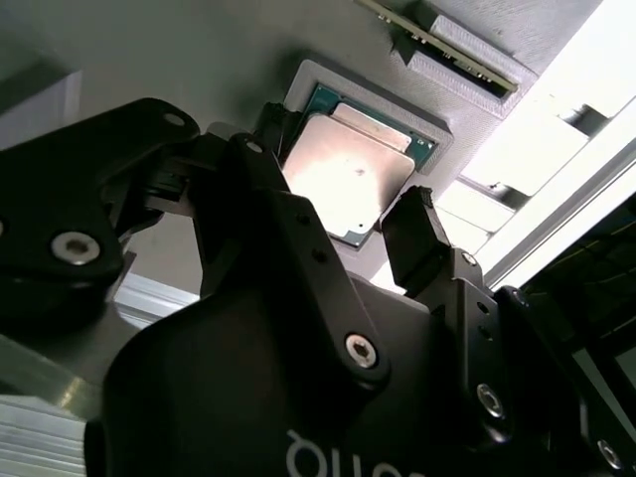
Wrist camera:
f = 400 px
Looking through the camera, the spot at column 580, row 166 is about 160mm away.
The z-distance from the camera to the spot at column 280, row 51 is 129mm.
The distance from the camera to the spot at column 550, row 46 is 126mm.
